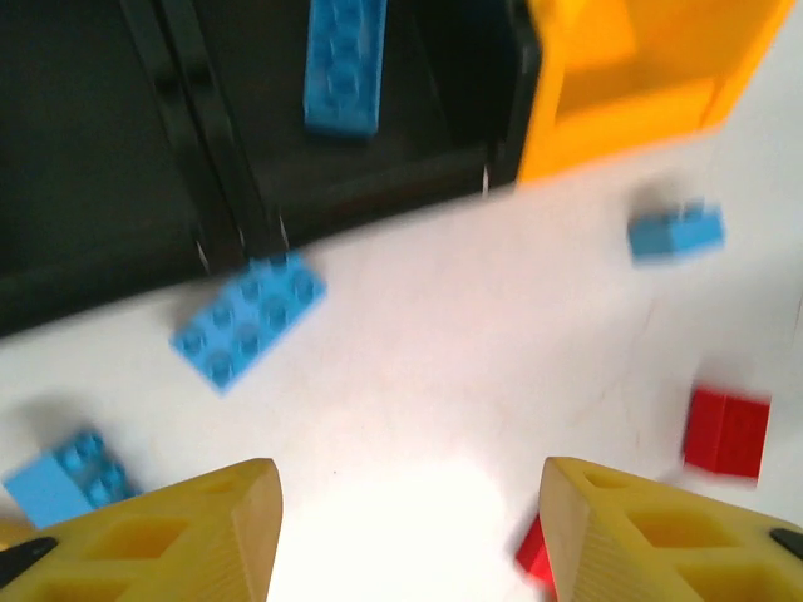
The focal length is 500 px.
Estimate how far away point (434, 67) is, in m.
0.237
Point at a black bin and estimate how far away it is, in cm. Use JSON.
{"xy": [88, 190], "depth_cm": 21.0}
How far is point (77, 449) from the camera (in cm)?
19.4
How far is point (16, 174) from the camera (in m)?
0.204
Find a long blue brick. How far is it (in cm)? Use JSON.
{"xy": [341, 62], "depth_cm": 21.1}
